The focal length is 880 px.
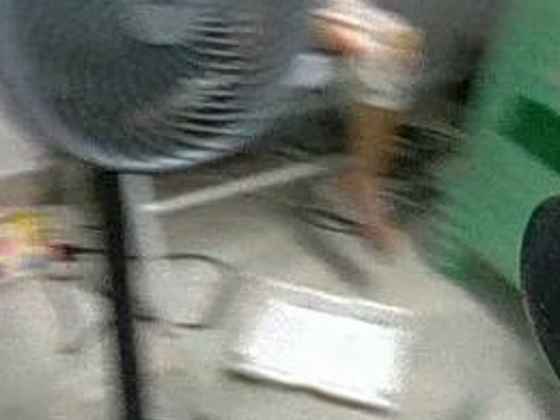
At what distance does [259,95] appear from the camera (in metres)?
0.679

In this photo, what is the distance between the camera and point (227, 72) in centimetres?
66.6

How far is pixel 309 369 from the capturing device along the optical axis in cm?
122.8

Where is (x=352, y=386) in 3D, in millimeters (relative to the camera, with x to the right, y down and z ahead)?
(95, 238, 1211)

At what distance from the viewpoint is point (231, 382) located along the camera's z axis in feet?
3.988

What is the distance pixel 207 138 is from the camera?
0.667 meters

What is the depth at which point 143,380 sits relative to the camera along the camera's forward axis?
90.2 centimetres

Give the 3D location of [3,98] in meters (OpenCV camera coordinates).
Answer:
(-0.191, -0.077, 0.587)

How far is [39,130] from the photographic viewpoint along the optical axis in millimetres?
602

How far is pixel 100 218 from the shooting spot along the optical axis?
803mm

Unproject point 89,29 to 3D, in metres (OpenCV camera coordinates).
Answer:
(-0.134, -0.127, 0.599)

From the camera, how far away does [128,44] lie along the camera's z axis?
0.613 metres
